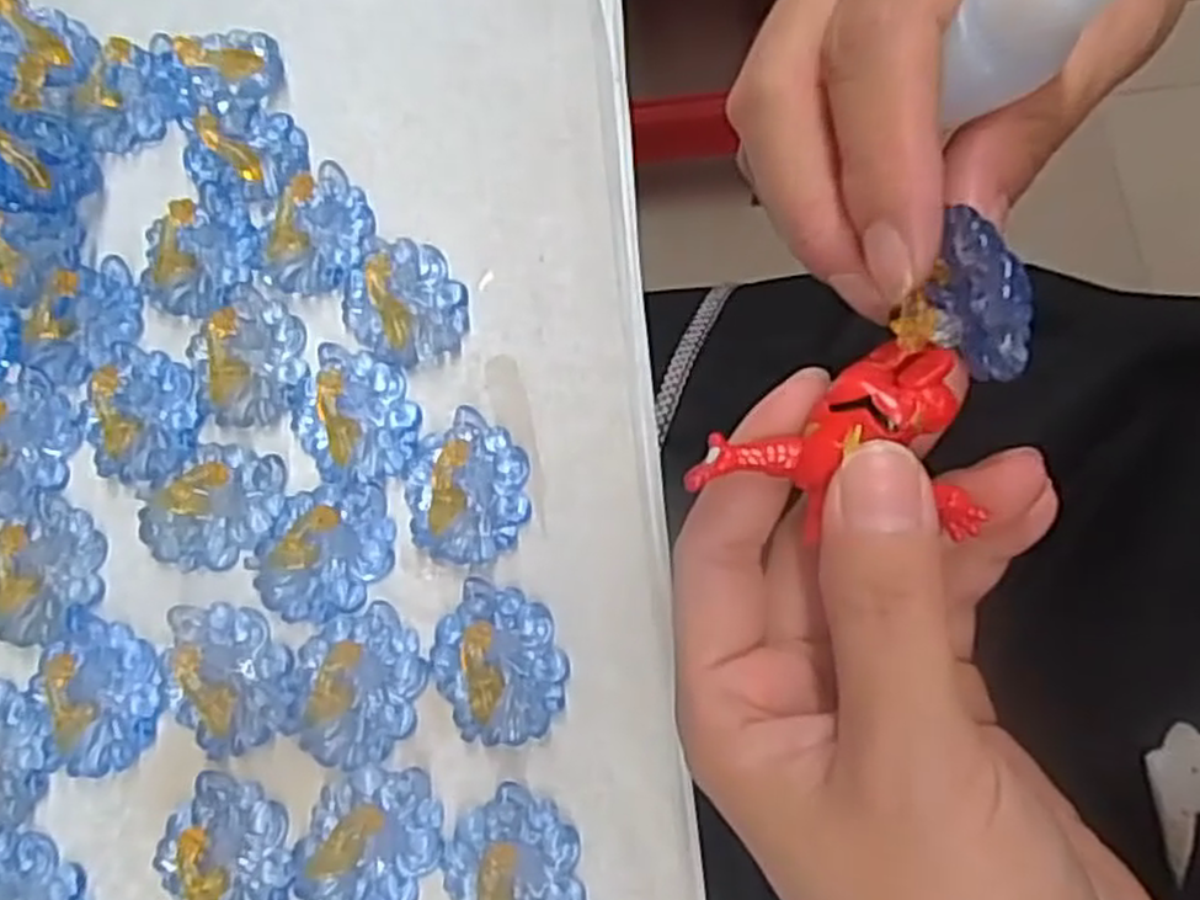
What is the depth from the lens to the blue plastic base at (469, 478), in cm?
22.9
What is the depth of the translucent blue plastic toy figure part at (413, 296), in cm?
24.2
